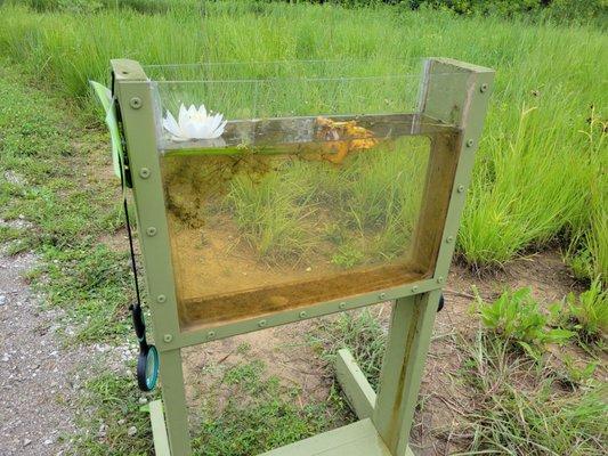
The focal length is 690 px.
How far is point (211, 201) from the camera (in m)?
1.248
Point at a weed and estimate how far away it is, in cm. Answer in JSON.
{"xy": [521, 322], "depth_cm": 215.2}
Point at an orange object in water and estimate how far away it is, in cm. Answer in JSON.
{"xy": [342, 138], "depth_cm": 129.2}
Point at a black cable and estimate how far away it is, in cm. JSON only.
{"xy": [132, 252], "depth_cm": 141.3}
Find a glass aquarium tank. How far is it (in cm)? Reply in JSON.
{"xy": [297, 181], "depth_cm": 130.2}
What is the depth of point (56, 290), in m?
2.362
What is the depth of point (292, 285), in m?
1.401
